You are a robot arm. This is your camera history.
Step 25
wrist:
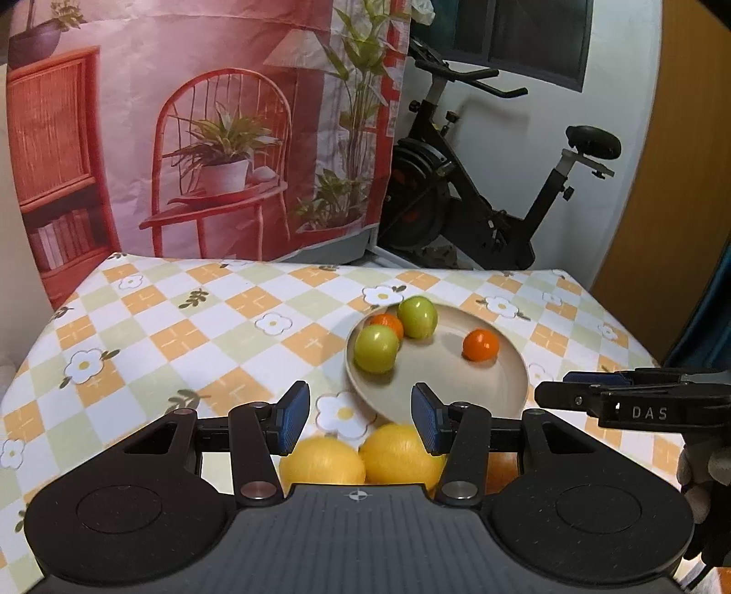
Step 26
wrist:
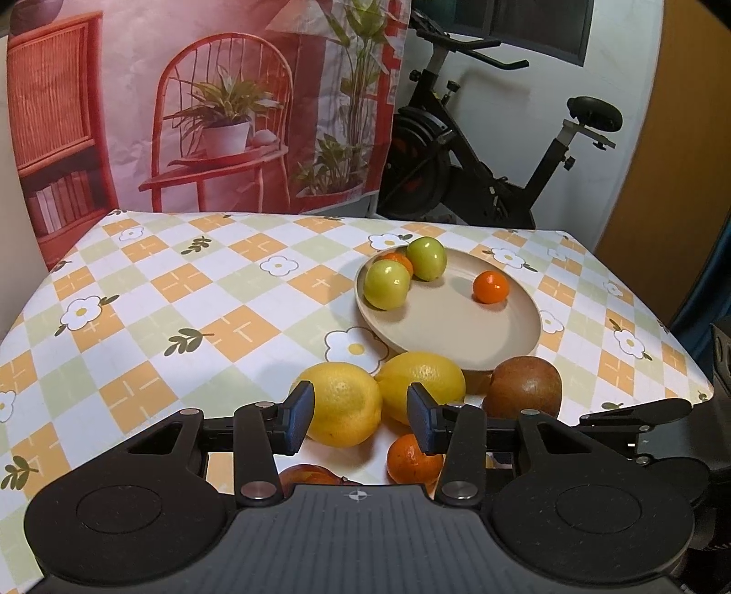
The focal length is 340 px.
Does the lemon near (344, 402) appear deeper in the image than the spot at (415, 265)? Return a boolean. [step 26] False
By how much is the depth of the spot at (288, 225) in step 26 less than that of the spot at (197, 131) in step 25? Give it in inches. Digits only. 7.8
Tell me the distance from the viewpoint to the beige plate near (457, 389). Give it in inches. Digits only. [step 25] 13.4
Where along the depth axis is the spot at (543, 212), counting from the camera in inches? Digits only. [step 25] 41.6
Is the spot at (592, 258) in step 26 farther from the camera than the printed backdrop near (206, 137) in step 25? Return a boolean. False
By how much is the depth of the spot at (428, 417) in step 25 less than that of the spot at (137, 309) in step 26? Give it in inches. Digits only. 7.3
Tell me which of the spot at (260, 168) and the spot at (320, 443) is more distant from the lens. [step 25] spot at (260, 168)
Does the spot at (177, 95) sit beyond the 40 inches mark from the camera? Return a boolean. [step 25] False
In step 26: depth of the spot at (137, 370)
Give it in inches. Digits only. 9.6
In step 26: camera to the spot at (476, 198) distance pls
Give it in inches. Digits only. 49.3
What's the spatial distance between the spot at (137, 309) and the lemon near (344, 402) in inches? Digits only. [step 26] 9.8
